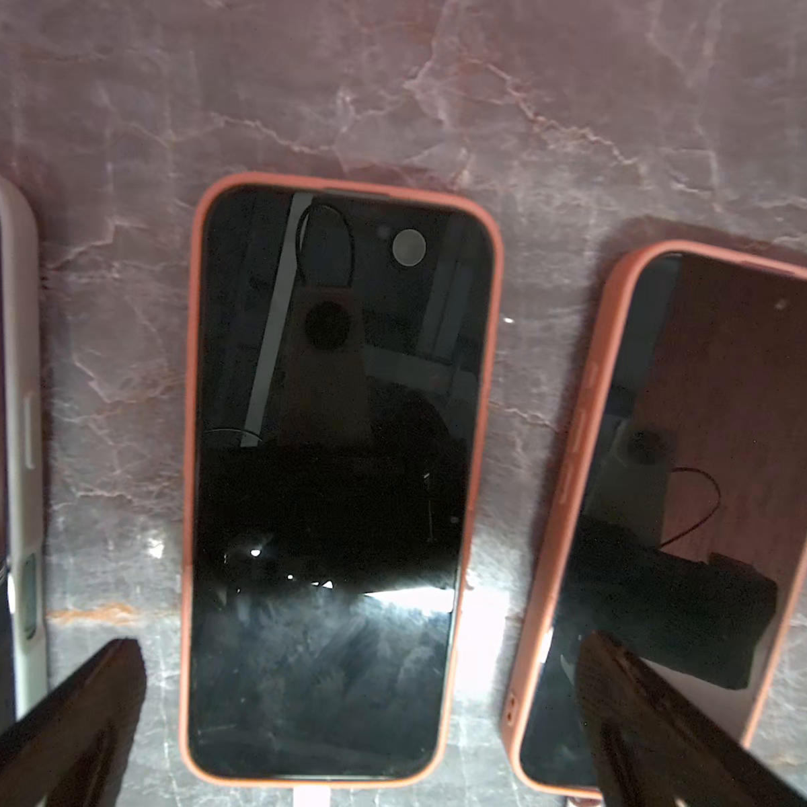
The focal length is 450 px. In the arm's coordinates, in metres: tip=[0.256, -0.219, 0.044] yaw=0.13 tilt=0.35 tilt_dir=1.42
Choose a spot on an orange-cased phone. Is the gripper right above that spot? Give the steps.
Orange-cased phone: at (277, 180)
Going straight down, the gripper lands at: (349, 581)
Error right in the picture ≈ -0.017 m
Error up in the picture ≈ 0.097 m
Picture right, in the arm's axes = (cos(yaw), sin(yaw)) = (cos(0.13), sin(0.13)) = (0.992, 0.130)
Picture up, in the arm's axes = (-sin(yaw), cos(yaw)) = (-0.130, 0.992)
Move = error right × picture right + error up × picture up = -0.017 × (0.992, 0.130) + 0.097 × (-0.130, 0.992) = (-0.029, 0.094) m
Target = tip + move = (0.256, -0.219) + (-0.029, 0.094) = (0.227, -0.125) m
Length of the move = √((-0.029)² + 0.094²) = 0.098 m
Lined up (within 0.02 m)? 0.098 ≥ 0.02, so no
